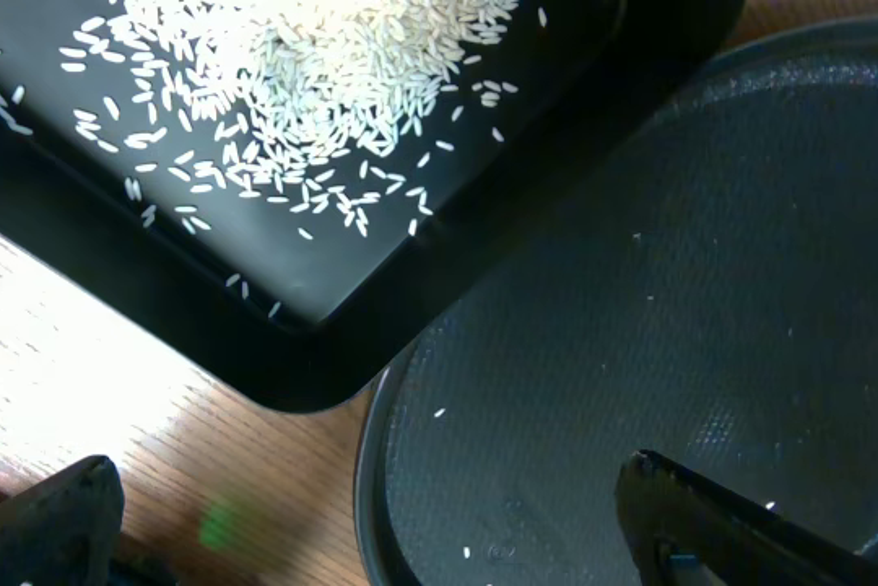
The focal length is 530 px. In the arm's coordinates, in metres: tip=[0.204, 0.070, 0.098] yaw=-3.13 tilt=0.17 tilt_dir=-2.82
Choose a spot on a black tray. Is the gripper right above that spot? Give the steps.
Black tray: pixel (597, 65)
Spot straight below the gripper: (321, 271)
Offset right in the picture: about 0.095 m
Offset up in the picture: about 0.070 m
Picture right, in the arm's axes = (cos(yaw), sin(yaw)) = (cos(-3.13), sin(-3.13)) = (-1.000, -0.012)
Picture up, in the arm's axes = (-sin(yaw), cos(yaw)) = (0.012, -1.000)
Move = offset right * picture right + offset up * picture up = 0.095 * (-1.000, -0.012) + 0.070 * (0.012, -1.000) = (-0.094, -0.071) m
Goal = tip + move = (0.204, 0.070) + (-0.094, -0.071) = (0.110, -0.001) m
Distance to move = sqrt((-0.094)^2 + (-0.071)^2) = 0.118 m
Lined up (within 0.02 m)? 0.118 >= 0.02, so no
